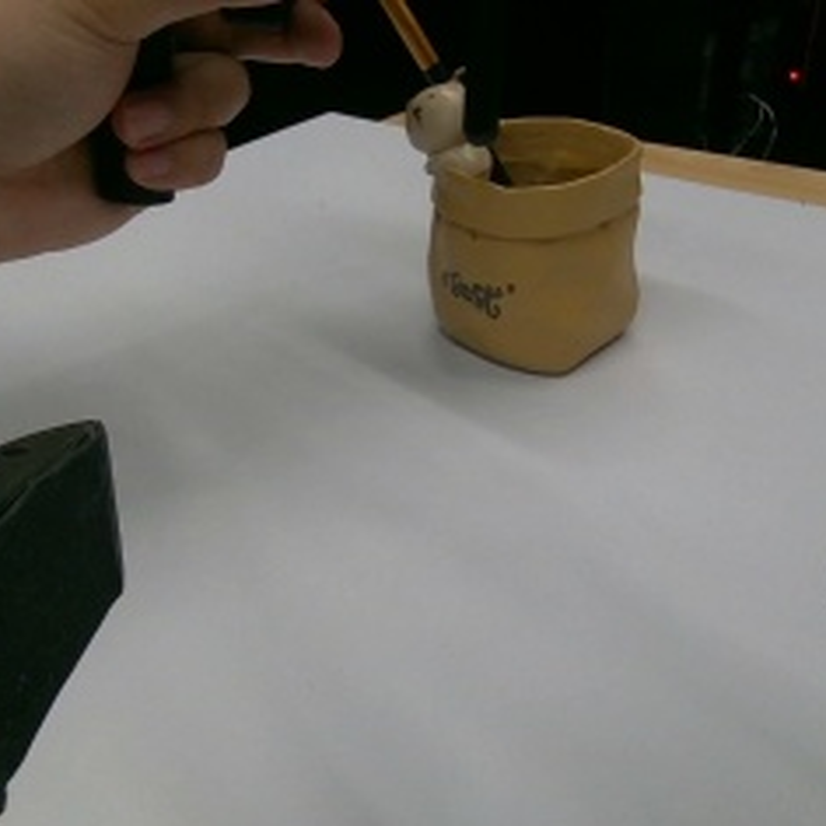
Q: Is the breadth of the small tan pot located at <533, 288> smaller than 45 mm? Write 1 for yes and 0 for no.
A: 0
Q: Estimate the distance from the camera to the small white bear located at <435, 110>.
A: About 267 mm
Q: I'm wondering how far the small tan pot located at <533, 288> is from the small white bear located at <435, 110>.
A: About 72 mm
